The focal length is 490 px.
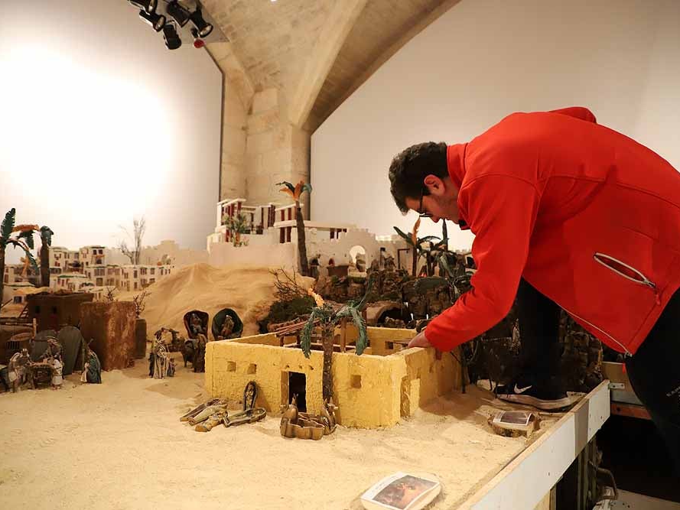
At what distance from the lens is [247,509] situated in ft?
5.22

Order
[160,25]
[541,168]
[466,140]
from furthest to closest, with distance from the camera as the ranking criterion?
[466,140]
[160,25]
[541,168]

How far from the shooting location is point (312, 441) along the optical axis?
227 centimetres

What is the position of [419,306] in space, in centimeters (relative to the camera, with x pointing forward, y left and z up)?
(416, -68, -44)

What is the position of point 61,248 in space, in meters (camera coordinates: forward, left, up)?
(5.72, 3.30, 0.08)

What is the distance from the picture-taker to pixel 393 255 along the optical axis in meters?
6.72

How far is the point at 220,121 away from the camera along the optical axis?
8.61m

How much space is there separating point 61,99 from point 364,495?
6.17m

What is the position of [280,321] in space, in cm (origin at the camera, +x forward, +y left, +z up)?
(477, 59, -65)

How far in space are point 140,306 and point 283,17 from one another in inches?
212

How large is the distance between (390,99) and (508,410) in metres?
6.12

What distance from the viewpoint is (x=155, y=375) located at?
3612mm

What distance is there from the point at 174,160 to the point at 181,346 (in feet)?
14.3

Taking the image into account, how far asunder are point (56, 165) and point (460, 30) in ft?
18.7

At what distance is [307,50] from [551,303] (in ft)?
23.0

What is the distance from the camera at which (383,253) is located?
670 centimetres

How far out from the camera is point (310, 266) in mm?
6502

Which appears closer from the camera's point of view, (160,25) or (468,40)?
(160,25)

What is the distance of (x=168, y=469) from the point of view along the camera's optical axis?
1.94m

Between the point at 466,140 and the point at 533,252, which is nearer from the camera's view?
the point at 533,252

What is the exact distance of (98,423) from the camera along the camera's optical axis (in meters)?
2.57

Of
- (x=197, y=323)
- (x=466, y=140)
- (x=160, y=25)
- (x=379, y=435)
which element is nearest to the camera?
(x=379, y=435)
